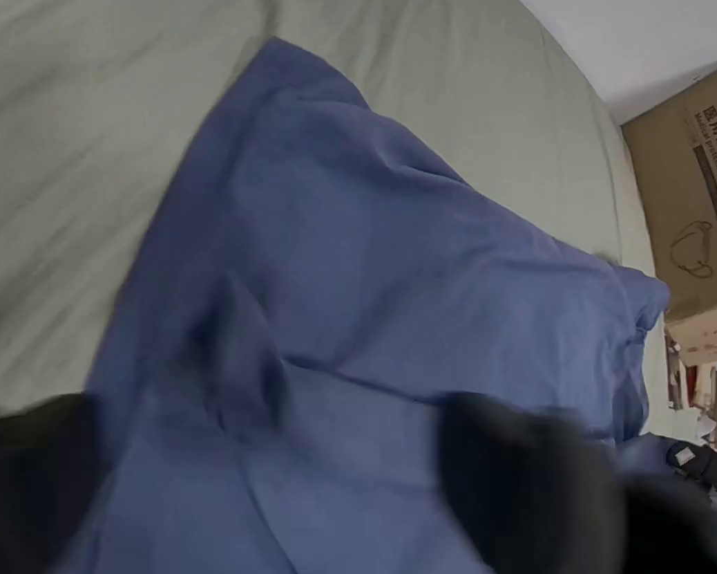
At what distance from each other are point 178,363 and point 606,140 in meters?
0.929

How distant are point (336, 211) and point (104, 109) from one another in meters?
0.128

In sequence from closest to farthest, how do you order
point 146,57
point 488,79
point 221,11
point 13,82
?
point 13,82 → point 146,57 → point 221,11 → point 488,79

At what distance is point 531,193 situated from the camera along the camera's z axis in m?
0.378

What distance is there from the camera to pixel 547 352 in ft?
1.085

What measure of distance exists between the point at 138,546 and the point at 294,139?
8.04 inches

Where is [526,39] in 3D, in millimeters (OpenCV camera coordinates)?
(329, -421, 582)

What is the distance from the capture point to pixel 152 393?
0.451 feet

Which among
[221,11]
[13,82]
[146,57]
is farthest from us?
[221,11]

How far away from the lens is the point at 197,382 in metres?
0.150

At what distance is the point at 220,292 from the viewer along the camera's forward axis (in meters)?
0.163

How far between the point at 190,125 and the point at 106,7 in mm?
94

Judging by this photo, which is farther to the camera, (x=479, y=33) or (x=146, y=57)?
(x=479, y=33)

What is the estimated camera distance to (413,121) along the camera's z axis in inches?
10.99

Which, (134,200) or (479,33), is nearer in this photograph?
(134,200)

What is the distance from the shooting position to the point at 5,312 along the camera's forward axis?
0.107 m

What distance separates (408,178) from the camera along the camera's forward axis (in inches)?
8.83

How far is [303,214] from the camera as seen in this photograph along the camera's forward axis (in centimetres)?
19.2

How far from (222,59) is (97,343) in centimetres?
16.8

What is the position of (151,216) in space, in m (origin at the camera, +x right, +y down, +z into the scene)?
(-0.088, -0.029, 0.150)

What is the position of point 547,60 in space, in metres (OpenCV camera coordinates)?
(0.385, -0.404, 0.623)

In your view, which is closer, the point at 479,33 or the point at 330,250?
the point at 330,250

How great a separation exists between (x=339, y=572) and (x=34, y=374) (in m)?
0.173
